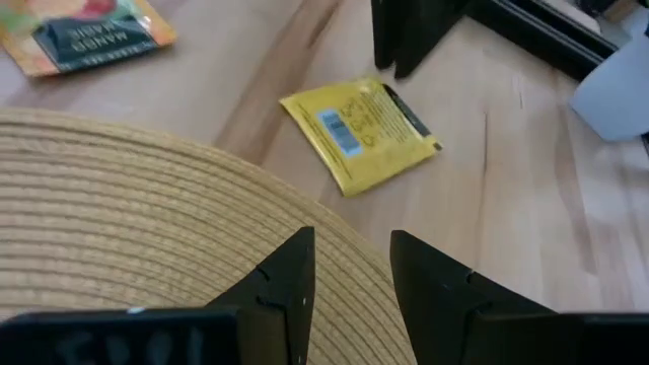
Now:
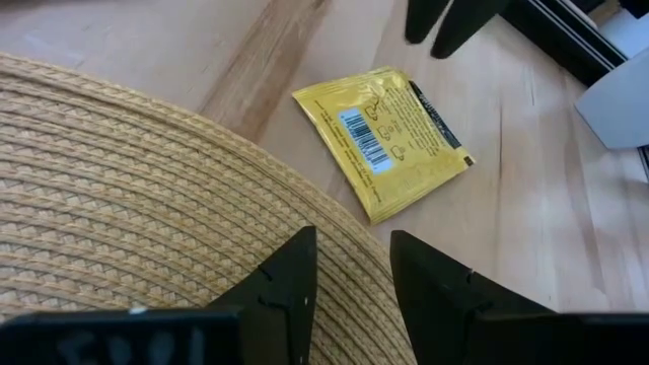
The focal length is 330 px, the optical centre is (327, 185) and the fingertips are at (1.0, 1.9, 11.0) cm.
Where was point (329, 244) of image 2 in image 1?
[322, 242]
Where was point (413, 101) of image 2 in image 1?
[386, 101]
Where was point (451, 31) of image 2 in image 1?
[413, 57]
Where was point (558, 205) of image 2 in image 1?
[547, 198]
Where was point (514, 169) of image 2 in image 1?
[500, 168]
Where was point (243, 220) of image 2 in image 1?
[253, 226]
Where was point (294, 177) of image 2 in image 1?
[292, 191]
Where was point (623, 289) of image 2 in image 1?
[617, 273]
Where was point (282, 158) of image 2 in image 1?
[282, 176]
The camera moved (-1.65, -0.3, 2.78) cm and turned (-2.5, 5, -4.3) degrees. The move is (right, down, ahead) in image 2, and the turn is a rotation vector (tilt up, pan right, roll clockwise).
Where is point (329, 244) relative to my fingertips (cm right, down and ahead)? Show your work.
Same point in image 1: (322, 242)
Lens distortion: small
With the camera's turn undone = (322, 242) rotated by (2.5, -5, 4.3) degrees = (290, 226)
Disparity in x = 290 − 329 = -39 px
Pixels from centre = 290 − 327 = -37 px
Depth = (focal length × move right − pixels from centre × move ahead) / disparity = (330 × (-1.65) − (-37) × 2.78) / (-39) = (-544.5 − (-102.86)) / (-39) = -441.64 / (-39) = 11.3 cm
Right of the camera = (x − centre x) × depth / focal length = (329 − 327) × 11.3 / 330 = 0.1 cm
Down from the camera = (y − centre y) × depth / focal length = (244 − 185) × 11.3 / 330 = 2.0 cm
Offset = (right, down, depth) − fingertips = (0.1, 2.0, 11.3) − (1.0, 1.9, 11.0) = (-0.9, 0.1, 0.3) cm
Would the fingertips close on that exact spot? yes
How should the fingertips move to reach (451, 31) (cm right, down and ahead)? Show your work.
Same point in image 1: (413, 57)
Lens distortion: small
With the camera's turn undone = (413, 57) rotated by (2.5, -5, 4.3) degrees = (394, 49)
Disparity in x = 394 − 451 = -57 px
Pixels from centre = 394 − 327 = 67 px
Depth = (focal length × move right − pixels from centre × move ahead) / disparity = (330 × (-1.65) − 67 × 2.78) / (-57) = (-544.5 − 186.26) / (-57) = -730.76 / (-57) = 12.8 cm
Right of the camera = (x − centre x) × depth / focal length = (451 − 327) × 12.8 / 330 = 4.8 cm
Down from the camera = (y − centre y) × depth / focal length = (31 − 185) × 12.8 / 330 = -6.0 cm
Offset = (right, down, depth) − fingertips = (4.8, -6.0, 12.8) − (1.0, 1.9, 11.0) = (3.8, -7.9, 1.8) cm
Would the fingertips close on that exact spot? no
